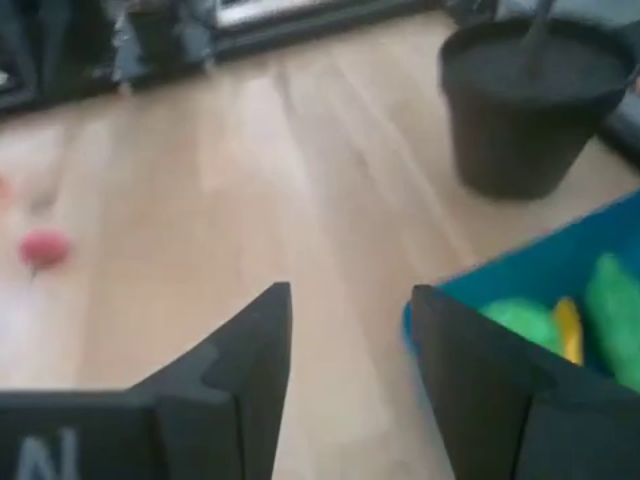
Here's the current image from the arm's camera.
Ranking the surface at (566, 107) and the surface at (378, 132) by distance from the camera, which comes out farther?
Answer:
surface at (378, 132)
Quick check: how far is the surface at (176, 187) from the surface at (108, 170), in metres? Number only.
Answer:
0.091
Work out how far the surface at (228, 152) is from the surface at (378, 132). (in metres) Number only.
Answer:
0.146
how far away is the surface at (228, 152) from the camera in this shot
(in metres) Number only.
Answer:
0.424
Could you estimate how far the surface at (176, 187) is from the camera, in metres? Number only.
Answer:
0.400
i need the depth for the surface at (108, 170)
(in metres) Number only.
Answer:
0.435
